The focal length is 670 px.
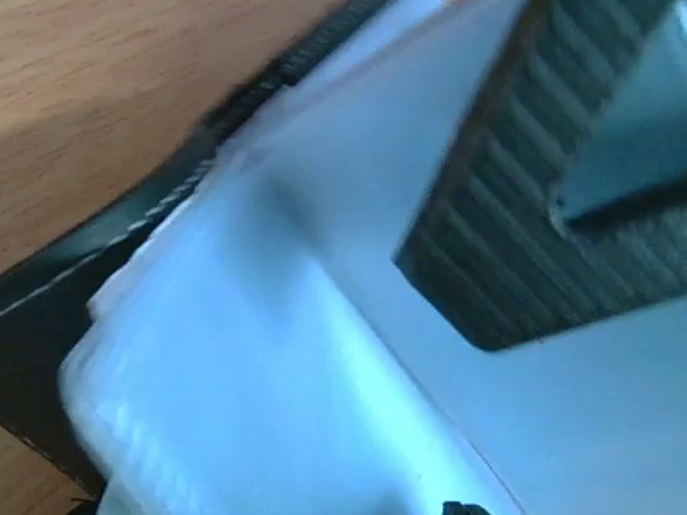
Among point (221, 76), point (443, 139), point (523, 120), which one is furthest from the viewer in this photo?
point (221, 76)

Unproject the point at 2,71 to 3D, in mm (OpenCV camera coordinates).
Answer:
(-57, -31, 108)

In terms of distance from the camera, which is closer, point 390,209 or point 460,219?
point 460,219

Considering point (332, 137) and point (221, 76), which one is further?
point (221, 76)

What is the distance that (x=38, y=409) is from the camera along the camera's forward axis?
0.08 metres

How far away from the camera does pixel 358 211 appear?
9.0 cm

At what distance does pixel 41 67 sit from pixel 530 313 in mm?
91

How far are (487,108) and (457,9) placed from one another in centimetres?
2.0

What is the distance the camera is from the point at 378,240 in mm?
91

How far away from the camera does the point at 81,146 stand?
112 mm

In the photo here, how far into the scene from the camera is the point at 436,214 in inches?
2.60

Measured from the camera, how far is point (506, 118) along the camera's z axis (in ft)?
0.20

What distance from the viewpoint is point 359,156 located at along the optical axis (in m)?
0.09

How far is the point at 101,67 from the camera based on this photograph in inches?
4.67

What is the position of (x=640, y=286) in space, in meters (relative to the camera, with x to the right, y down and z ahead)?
(0.028, 0.003, 0.066)

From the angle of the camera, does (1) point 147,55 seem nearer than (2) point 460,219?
No

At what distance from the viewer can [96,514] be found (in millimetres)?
79

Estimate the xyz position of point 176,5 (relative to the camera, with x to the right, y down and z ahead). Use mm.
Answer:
(-33, -49, 132)

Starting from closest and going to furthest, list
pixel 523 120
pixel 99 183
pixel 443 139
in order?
pixel 523 120, pixel 443 139, pixel 99 183

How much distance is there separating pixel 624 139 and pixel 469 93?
18 millimetres

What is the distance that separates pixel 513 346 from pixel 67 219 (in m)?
0.07

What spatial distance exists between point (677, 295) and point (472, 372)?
3.8 centimetres

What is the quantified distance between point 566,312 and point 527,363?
2.9cm
